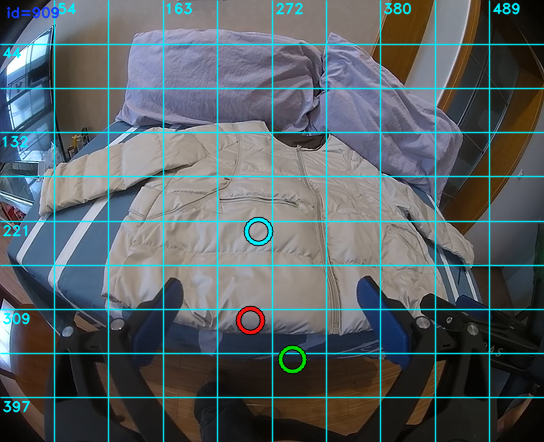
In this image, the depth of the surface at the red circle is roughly 19.2 cm.
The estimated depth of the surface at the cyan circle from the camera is 26.9 cm.
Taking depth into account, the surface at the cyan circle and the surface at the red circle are 11.5 cm apart.
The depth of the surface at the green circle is 26.6 cm.
